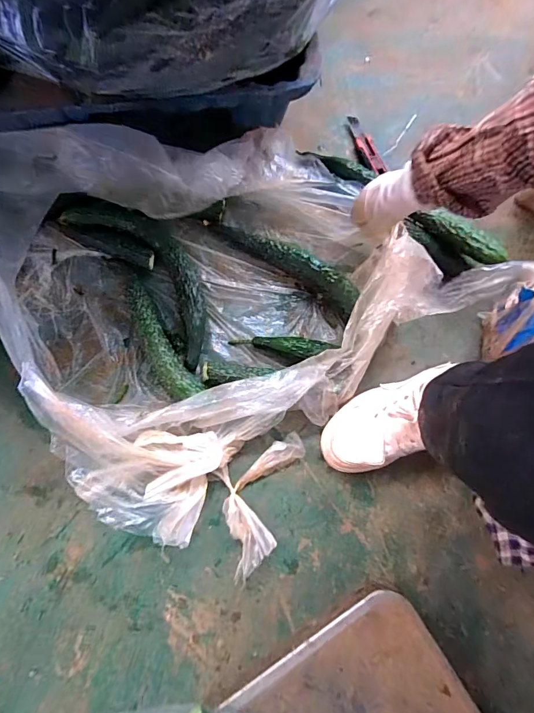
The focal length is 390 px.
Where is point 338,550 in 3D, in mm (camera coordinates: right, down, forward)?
(93, 251, 525)

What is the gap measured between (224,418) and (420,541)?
0.998 ft

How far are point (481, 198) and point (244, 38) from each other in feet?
1.047

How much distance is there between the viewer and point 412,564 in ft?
1.721

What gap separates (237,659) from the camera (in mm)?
483

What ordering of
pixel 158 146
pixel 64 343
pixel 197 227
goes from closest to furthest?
pixel 158 146 → pixel 64 343 → pixel 197 227

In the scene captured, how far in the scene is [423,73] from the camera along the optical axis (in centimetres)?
78.7

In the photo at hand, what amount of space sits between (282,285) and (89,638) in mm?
527

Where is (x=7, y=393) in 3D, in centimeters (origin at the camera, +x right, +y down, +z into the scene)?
(-36.7, 5.2, 54.0)

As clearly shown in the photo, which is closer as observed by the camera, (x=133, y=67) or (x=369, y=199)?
(x=133, y=67)

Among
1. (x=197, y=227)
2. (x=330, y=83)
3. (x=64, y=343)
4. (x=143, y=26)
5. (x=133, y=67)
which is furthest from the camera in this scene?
(x=330, y=83)

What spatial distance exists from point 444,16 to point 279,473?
1035 mm

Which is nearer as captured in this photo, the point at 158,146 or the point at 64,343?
the point at 158,146

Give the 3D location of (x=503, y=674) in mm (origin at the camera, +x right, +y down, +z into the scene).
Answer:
(288, 386, 508)

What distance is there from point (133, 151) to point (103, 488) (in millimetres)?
407

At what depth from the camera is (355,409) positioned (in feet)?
1.744

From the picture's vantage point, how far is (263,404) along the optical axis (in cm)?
50.7

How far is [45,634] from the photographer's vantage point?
18.59 inches

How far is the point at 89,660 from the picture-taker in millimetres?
472

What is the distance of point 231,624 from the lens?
492mm

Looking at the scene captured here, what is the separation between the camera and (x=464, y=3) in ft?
2.811

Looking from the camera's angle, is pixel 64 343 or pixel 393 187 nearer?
pixel 393 187

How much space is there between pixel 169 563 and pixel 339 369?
330 mm
